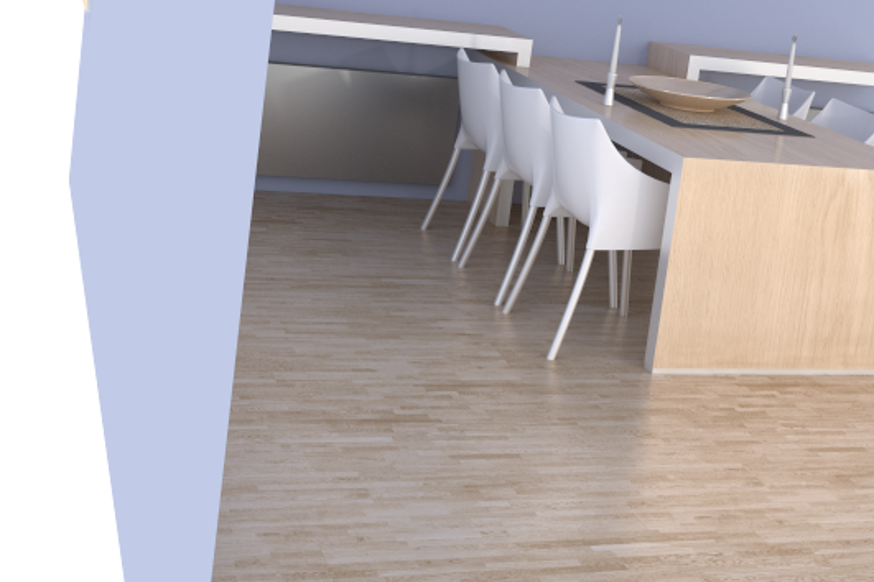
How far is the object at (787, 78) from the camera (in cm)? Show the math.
Edge pixels: (792, 36), (783, 121)
True size ~ 33.9 cm
Apparent size = sqrt((792 - 783)**2 + (121 - 36)**2) = 85 px
Focal length ~ 1460 px
Distance from the camera = focal length * true size / apparent size = 1460 * 33.9 / 85 = 582.3 cm
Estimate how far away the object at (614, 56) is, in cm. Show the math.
Edge pixels: (619, 20), (608, 106)
True size ~ 33.1 cm
Apparent size = sqrt((619 - 608)**2 + (106 - 20)**2) = 87 px
Distance from the camera = focal length * true size / apparent size = 1460 * 33.1 / 87 = 555.5 cm
